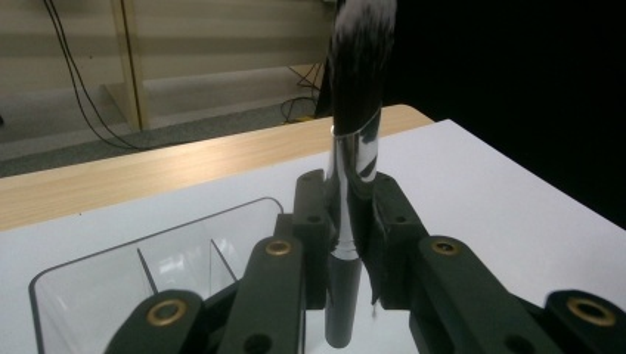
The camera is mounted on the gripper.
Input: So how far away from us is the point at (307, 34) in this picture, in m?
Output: 1.679
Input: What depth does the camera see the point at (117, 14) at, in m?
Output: 1.096
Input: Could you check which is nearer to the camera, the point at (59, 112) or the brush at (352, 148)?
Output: brush at (352, 148)
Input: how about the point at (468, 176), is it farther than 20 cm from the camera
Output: yes
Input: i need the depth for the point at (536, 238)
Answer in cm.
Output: 40.2
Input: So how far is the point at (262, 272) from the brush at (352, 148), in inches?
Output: 1.4
